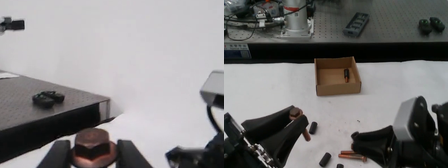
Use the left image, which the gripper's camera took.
(1) From this vantage point, how far off is the bolt at (94,153)?
Solution: Approx. 10.7 centimeters.
(2) Along the viewing direction, how far away is the spot at (194,135)?
Solution: Approx. 85.4 centimeters.
(3) Between the spot at (68,20) and the spot at (124,124), which is at greater depth?
Solution: The spot at (68,20).
(4) Under 90 centimeters from the camera, the spot at (30,42)?
Solution: No.
(5) Find the depth of the spot at (35,86).
Solution: Approx. 112.1 centimeters.
(6) How much distance lies between the spot at (194,135) and the bolt at (94,153), point to point?
Solution: Approx. 79.7 centimeters.
(7) the depth at the spot at (189,92)?
Solution: Approx. 84.1 centimeters.
